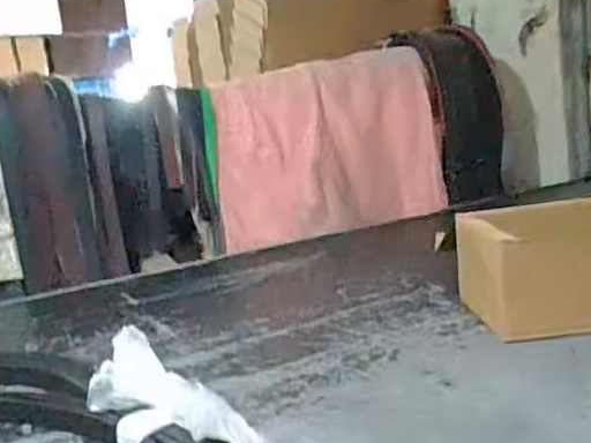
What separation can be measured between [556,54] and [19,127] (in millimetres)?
1395

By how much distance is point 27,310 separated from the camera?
4.126 ft

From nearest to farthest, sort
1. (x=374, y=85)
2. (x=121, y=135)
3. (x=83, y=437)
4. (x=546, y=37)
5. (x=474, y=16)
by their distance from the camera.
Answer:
(x=83, y=437) < (x=121, y=135) < (x=374, y=85) < (x=546, y=37) < (x=474, y=16)

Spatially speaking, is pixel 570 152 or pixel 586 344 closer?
pixel 586 344

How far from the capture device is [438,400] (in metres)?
0.728

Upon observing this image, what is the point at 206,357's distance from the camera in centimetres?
93.4

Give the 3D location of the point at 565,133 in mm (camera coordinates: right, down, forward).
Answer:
(732, -240, 1884)

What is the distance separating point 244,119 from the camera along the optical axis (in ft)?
5.407

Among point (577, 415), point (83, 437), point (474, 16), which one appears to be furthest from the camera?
point (474, 16)

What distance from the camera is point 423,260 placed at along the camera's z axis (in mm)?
1234

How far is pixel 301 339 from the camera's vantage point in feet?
3.142

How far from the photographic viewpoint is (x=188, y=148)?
5.321 feet

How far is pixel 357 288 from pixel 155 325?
1.081 feet

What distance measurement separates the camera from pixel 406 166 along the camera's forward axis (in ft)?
5.716

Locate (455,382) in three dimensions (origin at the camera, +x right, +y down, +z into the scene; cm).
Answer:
(17.5, 17.6, 76.0)

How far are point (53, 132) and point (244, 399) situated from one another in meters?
0.898

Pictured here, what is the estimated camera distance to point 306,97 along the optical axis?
1693 mm

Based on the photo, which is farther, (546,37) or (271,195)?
(546,37)

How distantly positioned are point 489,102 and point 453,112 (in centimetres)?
9.8

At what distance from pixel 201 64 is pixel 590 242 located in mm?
1627

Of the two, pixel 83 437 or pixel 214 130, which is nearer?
pixel 83 437

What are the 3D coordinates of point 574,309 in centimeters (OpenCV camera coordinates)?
(33.4, 10.6, 83.0)

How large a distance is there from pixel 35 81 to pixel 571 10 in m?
1.340
